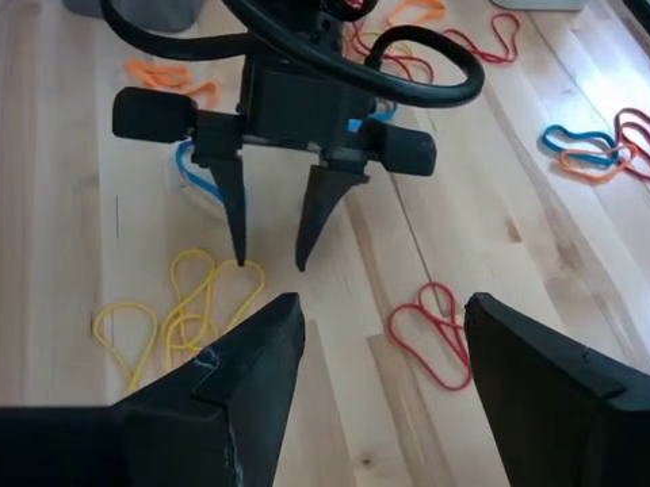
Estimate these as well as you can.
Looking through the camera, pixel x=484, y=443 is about 27.4 cm away.
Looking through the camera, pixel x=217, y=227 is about 32.7 cm away.
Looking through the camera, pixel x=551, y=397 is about 6.9 cm away.
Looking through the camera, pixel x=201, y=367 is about 6.9 cm away.
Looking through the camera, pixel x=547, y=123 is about 40.1 cm away.
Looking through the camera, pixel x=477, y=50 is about 43.7 cm away.
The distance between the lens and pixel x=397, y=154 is 26.7 cm.
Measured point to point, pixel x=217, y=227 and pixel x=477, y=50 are 31.7 cm apart.
